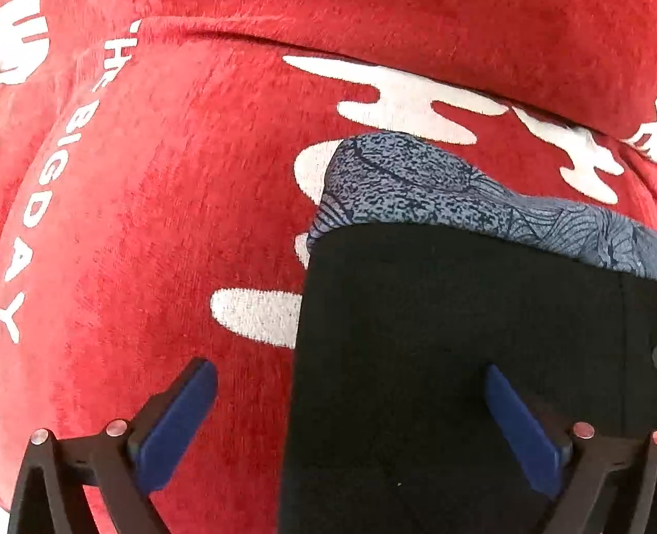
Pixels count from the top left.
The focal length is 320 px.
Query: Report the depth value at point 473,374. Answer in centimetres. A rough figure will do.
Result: Maybe 10 cm.
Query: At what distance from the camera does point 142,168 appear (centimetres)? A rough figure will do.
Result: About 17 cm from the camera.
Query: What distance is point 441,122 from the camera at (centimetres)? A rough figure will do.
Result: Roughly 21 cm.
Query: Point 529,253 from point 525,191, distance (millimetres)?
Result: About 120 mm apart.
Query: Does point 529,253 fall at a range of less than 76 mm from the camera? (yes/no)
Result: No
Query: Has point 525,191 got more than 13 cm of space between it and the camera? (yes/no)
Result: Yes
